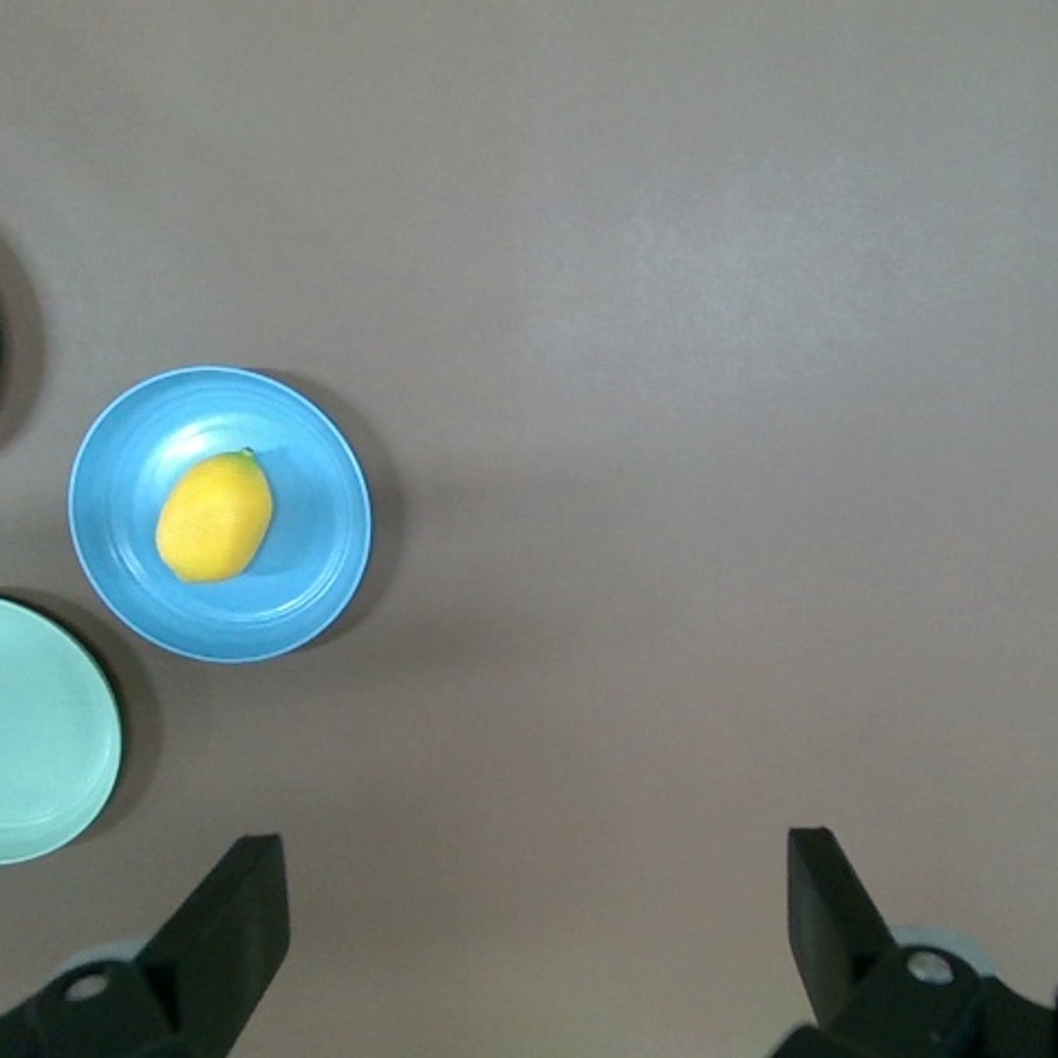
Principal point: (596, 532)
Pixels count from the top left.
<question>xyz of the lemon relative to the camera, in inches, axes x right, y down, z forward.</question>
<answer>-9.2, -0.4, 20.7</answer>
